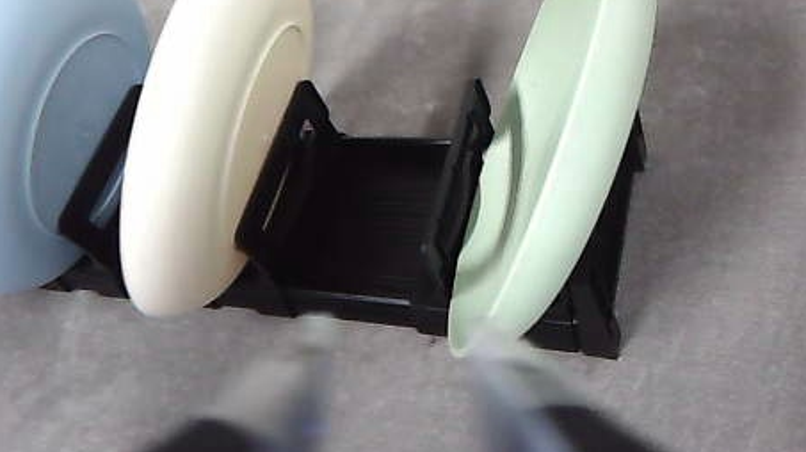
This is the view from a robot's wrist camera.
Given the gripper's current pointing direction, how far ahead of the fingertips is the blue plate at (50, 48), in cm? About 28.8 cm.
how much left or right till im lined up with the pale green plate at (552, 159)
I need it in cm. Right by 4.9 cm.
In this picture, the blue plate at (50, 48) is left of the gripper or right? Left.
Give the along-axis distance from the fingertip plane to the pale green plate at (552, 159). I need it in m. About 0.128 m.
